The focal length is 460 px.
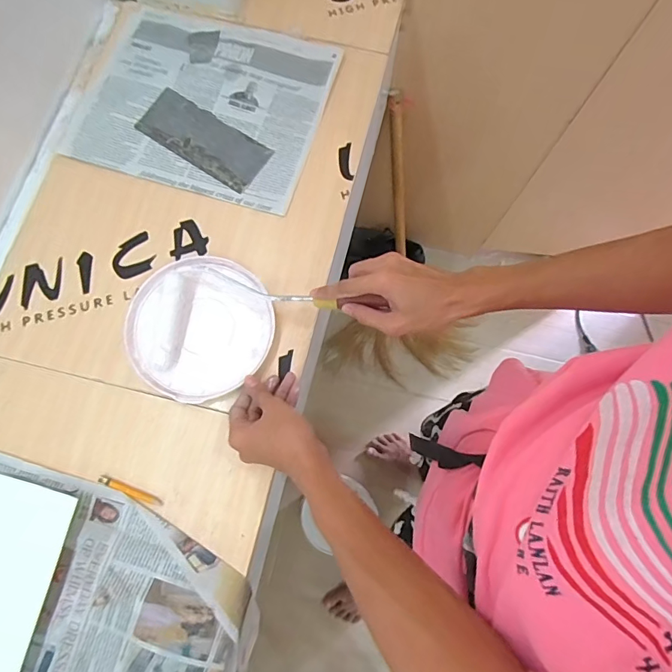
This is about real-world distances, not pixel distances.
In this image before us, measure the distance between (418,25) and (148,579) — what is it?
2.961 ft

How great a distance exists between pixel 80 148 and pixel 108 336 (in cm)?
26.4

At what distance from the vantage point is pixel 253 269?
22.87 inches

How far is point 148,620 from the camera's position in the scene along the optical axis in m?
0.470

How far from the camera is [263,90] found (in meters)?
0.643

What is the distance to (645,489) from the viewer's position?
0.239 metres

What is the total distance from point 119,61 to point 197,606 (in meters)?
0.708

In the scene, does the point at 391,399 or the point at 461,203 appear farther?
the point at 391,399

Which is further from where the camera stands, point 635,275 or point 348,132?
point 348,132

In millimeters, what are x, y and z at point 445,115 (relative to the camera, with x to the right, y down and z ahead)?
(231, -463, 971)

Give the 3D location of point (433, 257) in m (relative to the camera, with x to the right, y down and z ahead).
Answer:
(0.309, -0.247, 1.458)

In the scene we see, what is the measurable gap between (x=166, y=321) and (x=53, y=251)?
0.640 ft

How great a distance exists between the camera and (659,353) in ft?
0.962

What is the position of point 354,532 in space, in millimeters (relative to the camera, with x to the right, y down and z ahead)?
(15, 162, 382)

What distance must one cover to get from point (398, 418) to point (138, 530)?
95.6cm

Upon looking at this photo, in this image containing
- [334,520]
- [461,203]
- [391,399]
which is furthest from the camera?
[391,399]

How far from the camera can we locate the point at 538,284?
0.425m

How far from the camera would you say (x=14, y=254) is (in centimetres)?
58.5

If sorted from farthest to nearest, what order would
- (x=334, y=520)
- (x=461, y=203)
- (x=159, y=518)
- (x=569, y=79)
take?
(x=461, y=203)
(x=569, y=79)
(x=159, y=518)
(x=334, y=520)

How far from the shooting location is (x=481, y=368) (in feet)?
4.621

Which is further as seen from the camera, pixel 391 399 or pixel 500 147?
pixel 391 399

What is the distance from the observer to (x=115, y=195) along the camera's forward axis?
1.982 ft

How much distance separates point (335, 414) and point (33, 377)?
0.885 meters
